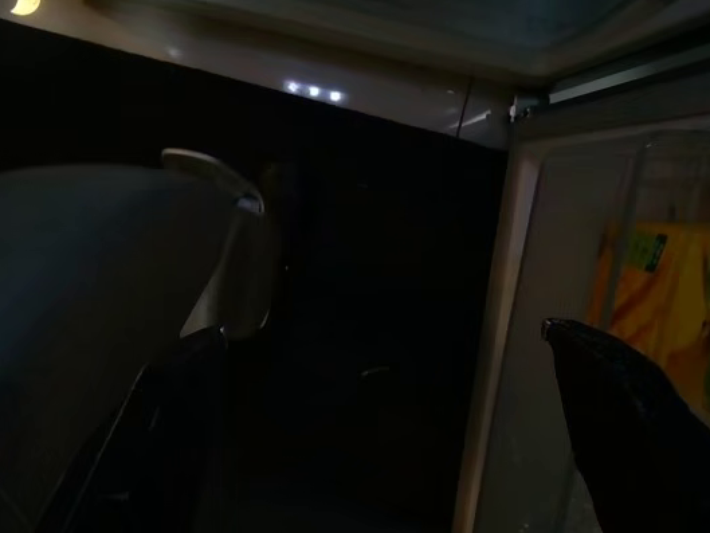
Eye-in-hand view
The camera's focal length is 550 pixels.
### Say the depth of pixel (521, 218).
Pixel (521, 218) sits about 17.8 in away.

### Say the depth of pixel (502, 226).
Pixel (502, 226) sits about 19.1 in away.

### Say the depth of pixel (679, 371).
Pixel (679, 371) sits about 7.6 in away.

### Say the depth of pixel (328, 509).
Pixel (328, 509) sits about 21.5 in away.

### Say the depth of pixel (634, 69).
Pixel (634, 69) sits about 12.7 in away.

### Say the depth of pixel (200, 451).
Pixel (200, 451) sits about 3.5 in away.

